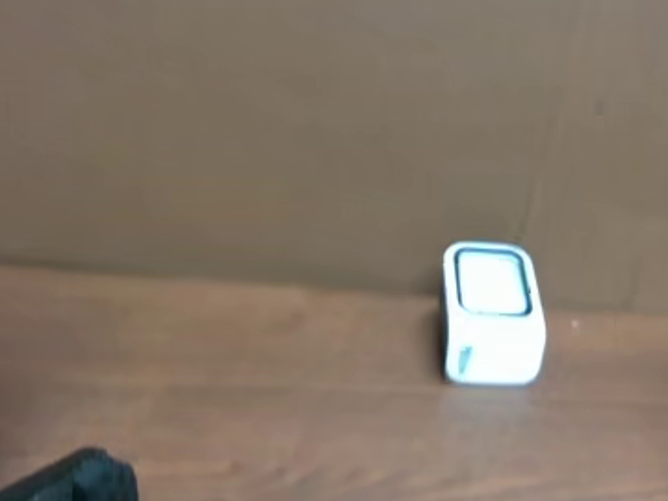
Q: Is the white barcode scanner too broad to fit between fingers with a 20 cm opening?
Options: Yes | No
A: No
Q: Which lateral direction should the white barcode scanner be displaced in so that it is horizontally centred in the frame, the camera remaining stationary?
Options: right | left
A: left
